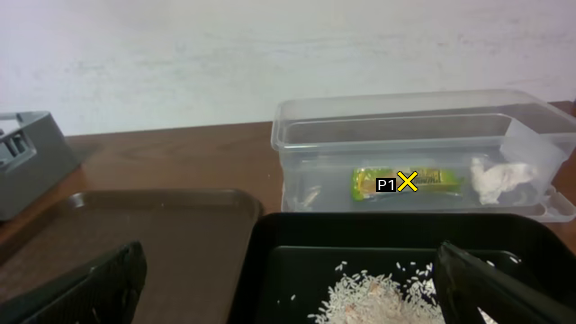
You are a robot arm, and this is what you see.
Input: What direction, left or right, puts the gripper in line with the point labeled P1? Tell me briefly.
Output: Right, I think.
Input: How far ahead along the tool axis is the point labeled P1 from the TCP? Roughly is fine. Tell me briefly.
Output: I'd say 23 cm.
